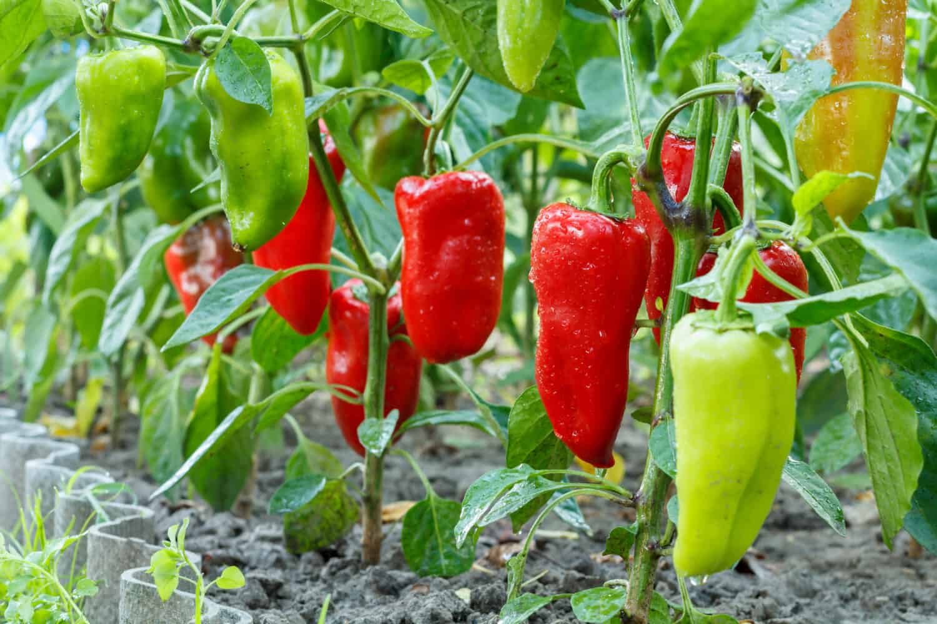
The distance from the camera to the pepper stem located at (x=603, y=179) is 0.814 m.
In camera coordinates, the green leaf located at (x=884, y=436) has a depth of 0.740 m.
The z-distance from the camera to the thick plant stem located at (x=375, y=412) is 1.057 m.
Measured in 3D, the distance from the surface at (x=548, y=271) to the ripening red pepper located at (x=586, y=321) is 0.034 m.
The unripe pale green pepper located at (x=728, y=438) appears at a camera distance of 0.645 m.
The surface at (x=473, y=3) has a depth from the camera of 0.849 m.
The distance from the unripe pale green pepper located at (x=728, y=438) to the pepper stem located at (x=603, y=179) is 0.213 m.
